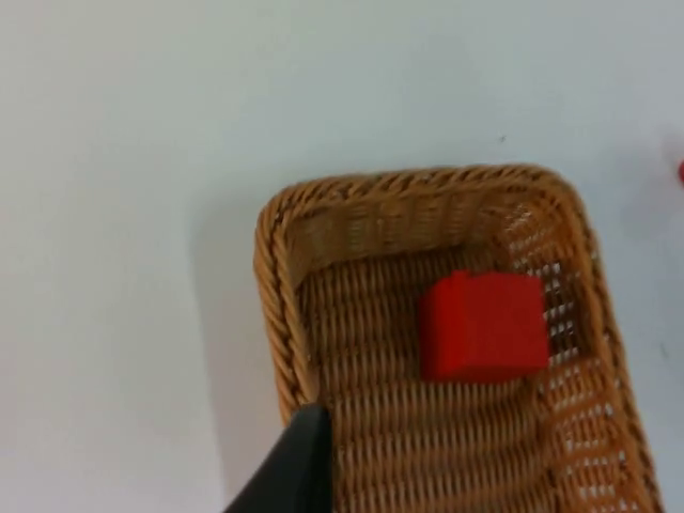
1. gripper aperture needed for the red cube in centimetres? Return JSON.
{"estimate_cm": 7}
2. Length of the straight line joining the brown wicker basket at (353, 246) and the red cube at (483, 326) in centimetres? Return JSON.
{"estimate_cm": 9}
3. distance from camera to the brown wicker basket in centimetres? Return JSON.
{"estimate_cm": 37}
